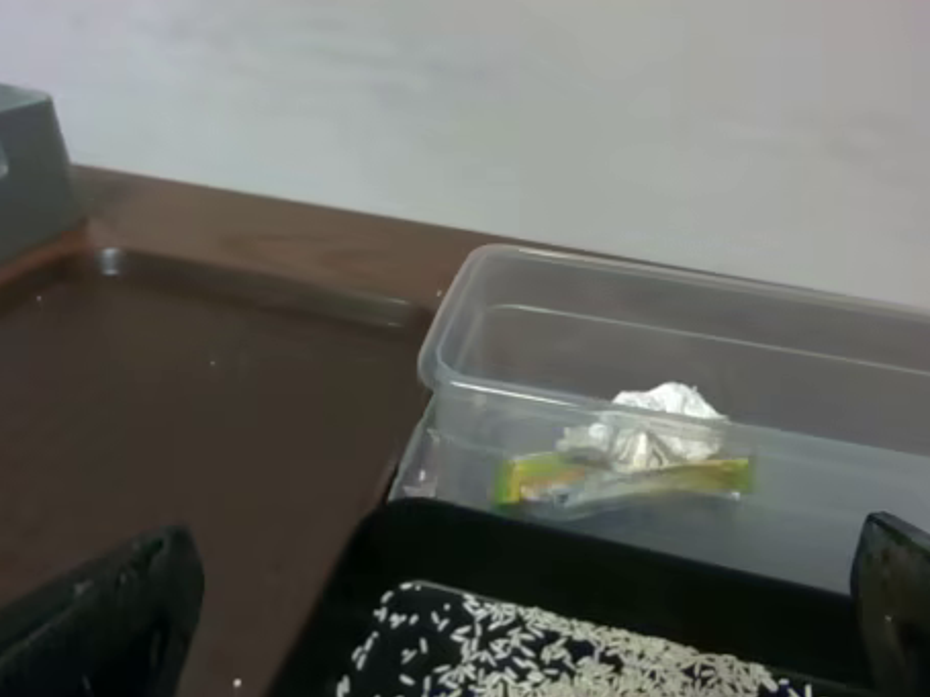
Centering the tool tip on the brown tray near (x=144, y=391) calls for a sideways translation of 0.209 m to the left.
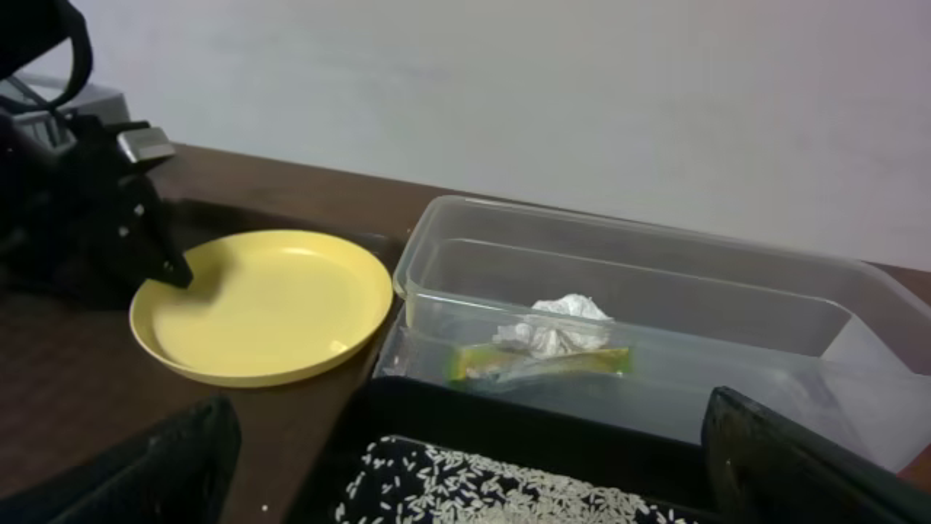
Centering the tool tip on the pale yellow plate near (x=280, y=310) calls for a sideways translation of 0.142 m to the left.
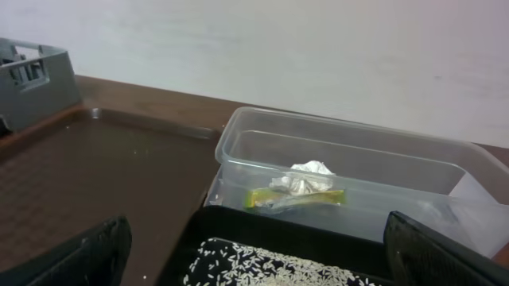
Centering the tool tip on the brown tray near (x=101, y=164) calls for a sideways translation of 0.219 m to the left.
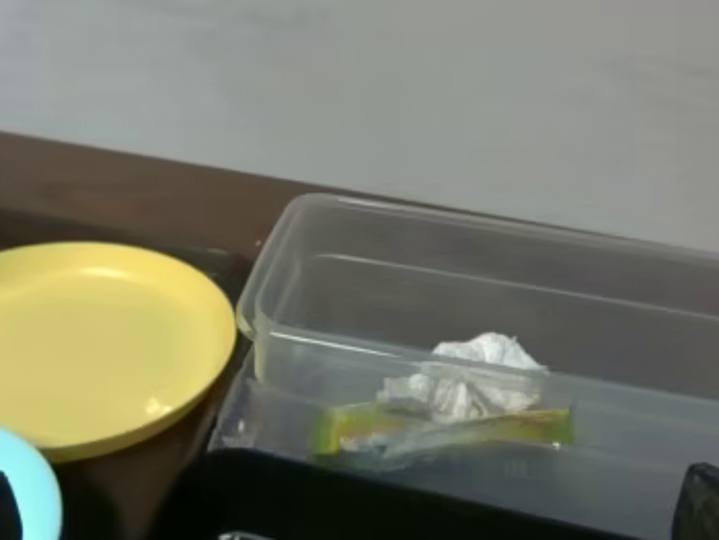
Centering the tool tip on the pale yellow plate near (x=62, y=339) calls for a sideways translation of 0.155 m to the left.
